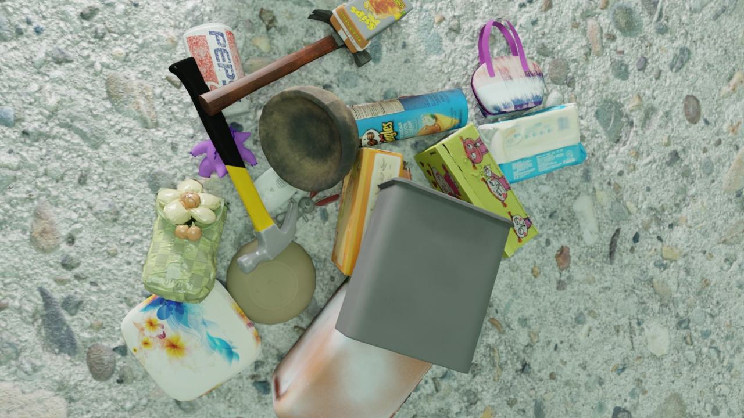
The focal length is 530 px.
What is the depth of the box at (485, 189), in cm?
91.0
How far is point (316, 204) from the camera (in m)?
0.89
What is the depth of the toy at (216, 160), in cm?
85.0
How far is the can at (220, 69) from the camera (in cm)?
82.9
